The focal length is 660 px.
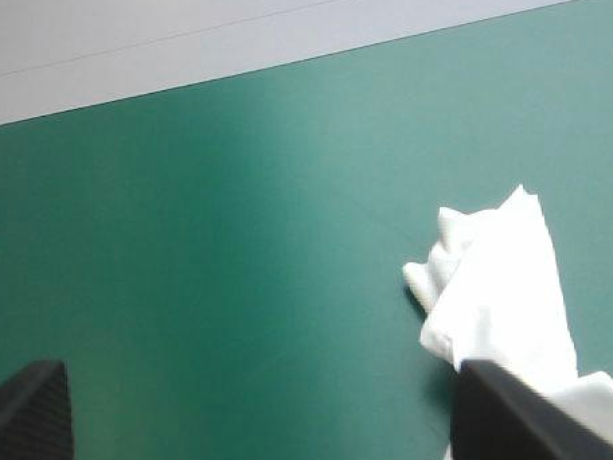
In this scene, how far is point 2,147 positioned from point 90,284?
0.24 metres

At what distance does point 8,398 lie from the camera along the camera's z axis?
9.7cm

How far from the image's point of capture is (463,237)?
1.602ft

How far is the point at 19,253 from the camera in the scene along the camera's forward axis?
552mm

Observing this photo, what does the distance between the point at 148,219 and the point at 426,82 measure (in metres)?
0.29

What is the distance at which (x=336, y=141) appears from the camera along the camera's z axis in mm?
594

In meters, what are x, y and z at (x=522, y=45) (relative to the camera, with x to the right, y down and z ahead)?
(0.204, -0.176, 0.654)

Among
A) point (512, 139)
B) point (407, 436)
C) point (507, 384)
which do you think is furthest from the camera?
point (512, 139)

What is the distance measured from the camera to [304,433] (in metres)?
0.40

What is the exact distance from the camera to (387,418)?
404 millimetres

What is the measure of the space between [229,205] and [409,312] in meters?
0.18

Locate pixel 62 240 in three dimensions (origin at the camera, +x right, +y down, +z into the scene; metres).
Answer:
(-0.208, 0.009, 0.555)

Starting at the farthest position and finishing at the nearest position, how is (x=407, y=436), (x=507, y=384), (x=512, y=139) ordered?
1. (x=512, y=139)
2. (x=407, y=436)
3. (x=507, y=384)

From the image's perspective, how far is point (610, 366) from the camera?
1.344 feet

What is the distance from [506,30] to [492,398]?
0.64 m

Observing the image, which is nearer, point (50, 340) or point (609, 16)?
point (50, 340)

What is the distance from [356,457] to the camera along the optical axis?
389mm

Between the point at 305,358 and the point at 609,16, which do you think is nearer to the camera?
the point at 305,358

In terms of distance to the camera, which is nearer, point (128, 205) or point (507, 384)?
point (507, 384)

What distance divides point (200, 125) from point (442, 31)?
0.27 meters

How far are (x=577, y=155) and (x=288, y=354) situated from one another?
11.02 inches

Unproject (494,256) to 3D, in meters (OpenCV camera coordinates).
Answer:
(0.129, 0.018, 0.472)

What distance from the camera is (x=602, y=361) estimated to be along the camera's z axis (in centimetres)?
41.3
